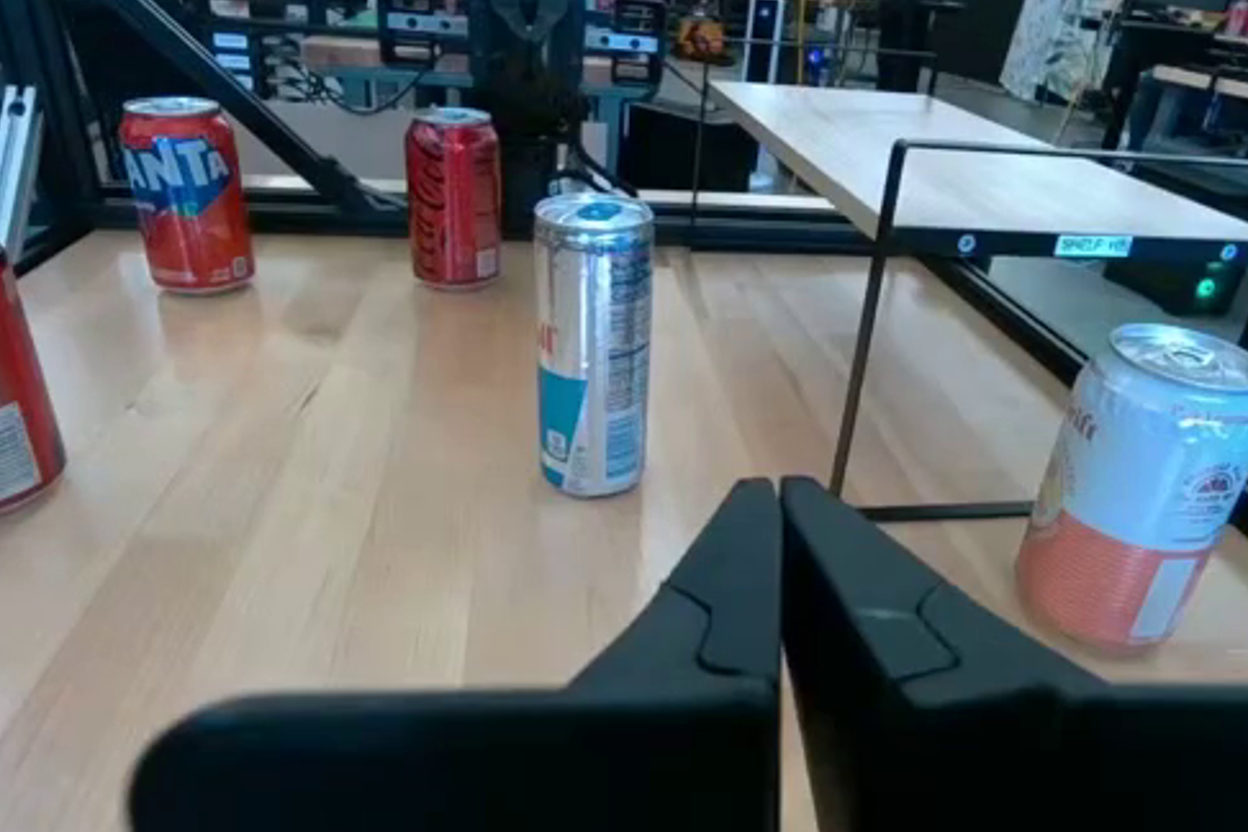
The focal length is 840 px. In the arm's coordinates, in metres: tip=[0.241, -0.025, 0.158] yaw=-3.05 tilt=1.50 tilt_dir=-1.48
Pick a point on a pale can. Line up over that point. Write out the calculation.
Pale can: at (1161, 437)
Going straight down, the gripper lands: below the picture
Error right in the picture ≈ 0.159 m
Error up in the picture ≈ 0.165 m
Picture right, in the arm's axes = (cos(yaw), sin(yaw)) = (cos(-3.05), sin(-3.05)) = (-0.996, -0.091)
Picture up, in the arm's axes = (-sin(yaw), cos(yaw)) = (0.091, -0.996)
Move = error right · picture right + error up · picture up = 0.159 · (-0.996, -0.091) + 0.165 · (0.091, -0.996) = (-0.143, -0.179) m
Target = tip + move = (0.241, -0.025) + (-0.143, -0.179) = (0.098, -0.204) m
Length of the move = √((-0.143)² + (-0.179)²) = 0.229 m
Lined up before the move (within 0.02 m)? 0.229 ≥ 0.02, so no
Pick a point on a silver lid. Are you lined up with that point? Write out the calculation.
Silver lid: at (1195, 360)
Going straight down, the gripper lands: below the picture
Error right in the picture ≈ 0.174 m
Error up in the picture ≈ 0.184 m
Picture right, in the arm's axes = (cos(yaw), sin(yaw)) = (cos(-3.05), sin(-3.05)) = (-0.996, -0.091)
Picture up, in the arm's axes = (-sin(yaw), cos(yaw)) = (0.091, -0.996)
Move = error right · picture right + error up · picture up = 0.174 · (-0.996, -0.091) + 0.184 · (0.091, -0.996) = (-0.157, -0.199) m
Target = tip + move = (0.241, -0.025) + (-0.157, -0.199) = (0.084, -0.224) m
Length of the move = √((-0.157)² + (-0.199)²) = 0.253 m
Lined up (within 0.02 m)? 0.253 ≥ 0.02, so no
